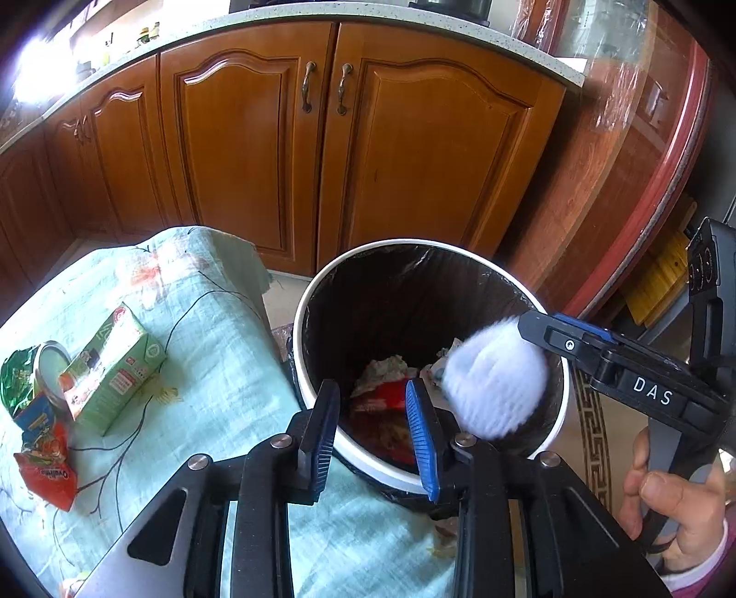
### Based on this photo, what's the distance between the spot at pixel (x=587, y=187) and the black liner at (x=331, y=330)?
54.8 cm

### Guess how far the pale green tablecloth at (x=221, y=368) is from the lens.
15.9 cm

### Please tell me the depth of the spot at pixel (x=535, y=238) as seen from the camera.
59.4 cm

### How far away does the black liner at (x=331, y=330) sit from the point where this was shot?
20.9 cm

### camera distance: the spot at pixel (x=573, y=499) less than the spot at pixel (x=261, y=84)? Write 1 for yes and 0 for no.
1

